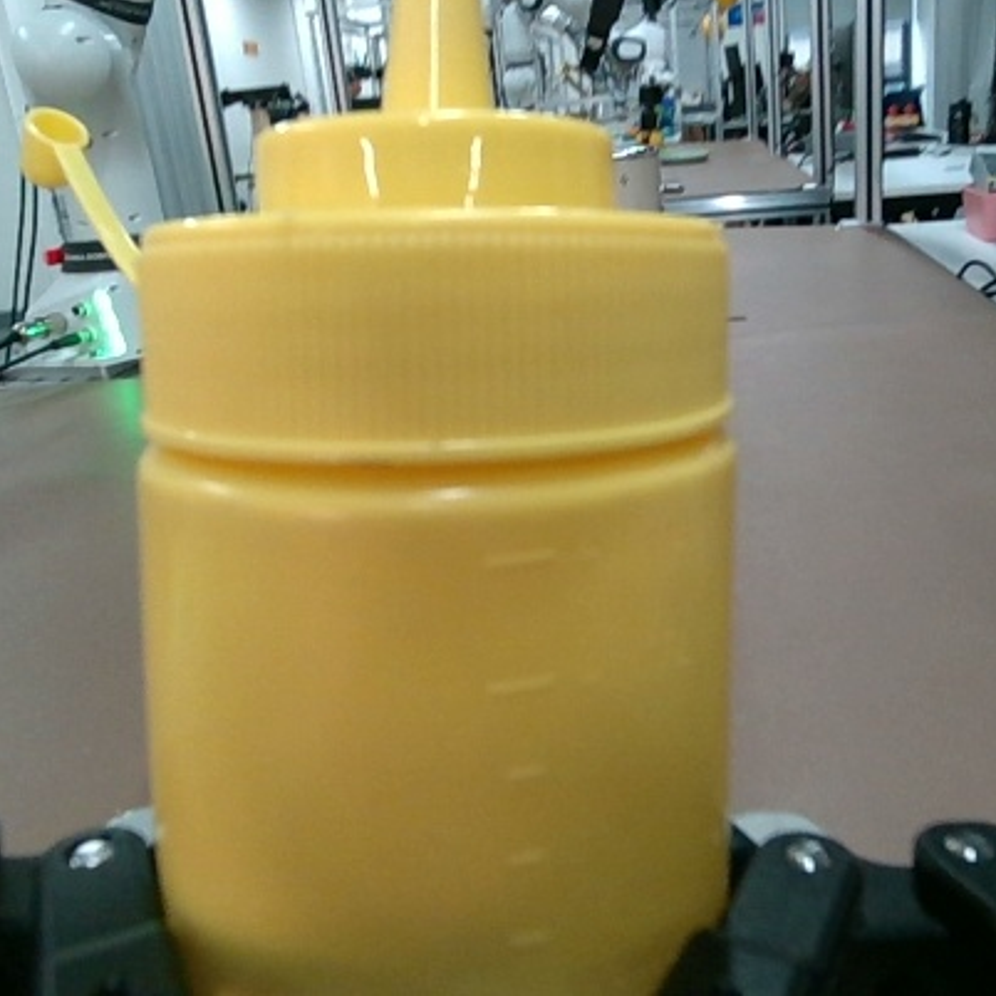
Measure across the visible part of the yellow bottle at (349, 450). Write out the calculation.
Real size ~ 5.3 cm
Opposite edges: (140, 490), (730, 380)
Apparent size = sqrt((730 - 140)**2 + (490 - 380)**2) = 600 px
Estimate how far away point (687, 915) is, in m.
0.10
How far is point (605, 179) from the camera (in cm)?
9.4
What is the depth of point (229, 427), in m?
0.08
